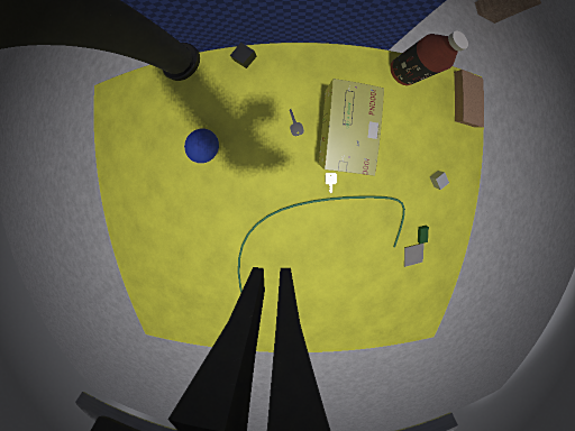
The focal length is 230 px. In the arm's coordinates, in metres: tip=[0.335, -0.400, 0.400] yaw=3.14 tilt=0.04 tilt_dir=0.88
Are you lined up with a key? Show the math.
Key: pixel (330, 180)
Where the gripper would land: (288, 180)
Error right in the image ≈ 0.089 m
Error up in the image ≈ 0.002 m
Image right, in the arm's axes = (cos(yaw), sin(yaw)) = (cos(3.14), sin(3.14)) = (-1.000, 0.002)
Image up, in the arm's axes = (-sin(yaw), cos(yaw)) = (-0.002, -1.000)
Move = error right × image right + error up × image up = 0.089 × (-1.000, 0.002) + 0.002 × (-0.002, -1.000) = (-0.089, -0.002) m
Goal = tip + move = (0.335, -0.400) + (-0.089, -0.002) = (0.246, -0.402) m
Length of the move = √((-0.089)² + (-0.002)²) = 0.089 m
Lined up (within 0.02 m)? 0.089 ≥ 0.02, so no
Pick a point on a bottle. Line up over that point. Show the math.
Bottle: pixel (427, 57)
Where the gripper would land: (288, 180)
Error right in the image ≈ 0.229 m
Error up in the image ≈ 0.235 m
Image right, in the arm's axes = (cos(yaw), sin(yaw)) = (cos(3.14), sin(3.14)) = (-1.000, 0.002)
Image up, in the arm's axes = (-sin(yaw), cos(yaw)) = (-0.002, -1.000)
Move = error right × image right + error up × image up = 0.229 × (-1.000, 0.002) + 0.235 × (-0.002, -1.000) = (-0.229, -0.235) m
Goal = tip + move = (0.335, -0.400) + (-0.229, -0.235) = (0.106, -0.635) m
Length of the move = √((-0.229)² + (-0.235)²) = 0.328 m
Lined up to begin with (within 0.02 m)? 0.328 ≥ 0.02, so no
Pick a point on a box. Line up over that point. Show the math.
Box: pixel (352, 127)
Where the gripper would land: (288, 180)
Error right in the image ≈ 0.108 m
Error up in the image ≈ 0.106 m
Image right, in the arm's axes = (cos(yaw), sin(yaw)) = (cos(3.14), sin(3.14)) = (-1.000, 0.002)
Image up, in the arm's axes = (-sin(yaw), cos(yaw)) = (-0.002, -1.000)
Move = error right × image right + error up × image up = 0.108 × (-1.000, 0.002) + 0.106 × (-0.002, -1.000) = (-0.108, -0.106) m
Goal = tip + move = (0.335, -0.400) + (-0.108, -0.106) = (0.227, -0.506) m
Length of the move = √((-0.108)² + (-0.106)²) = 0.151 m
Lined up to begin with (within 0.02 m)? 0.151 ≥ 0.02, so no
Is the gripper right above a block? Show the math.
Block: pixel (244, 55)
Where the gripper would land: (288, 180)
Error right in the image ≈ -0.082 m
Error up in the image ≈ 0.260 m
Image right, in the arm's axes = (cos(yaw), sin(yaw)) = (cos(3.14), sin(3.14)) = (-1.000, 0.002)
Image up, in the arm's axes = (-sin(yaw), cos(yaw)) = (-0.002, -1.000)
Move = error right × image right + error up × image up = -0.082 × (-1.000, 0.002) + 0.260 × (-0.002, -1.000) = (0.081, -0.260) m
Goal = tip + move = (0.335, -0.400) + (0.081, -0.260) = (0.416, -0.660) m
Length of the move = √(0.081² + (-0.260)²) = 0.272 m
Lined up (within 0.02 m)? 0.272 ≥ 0.02, so no
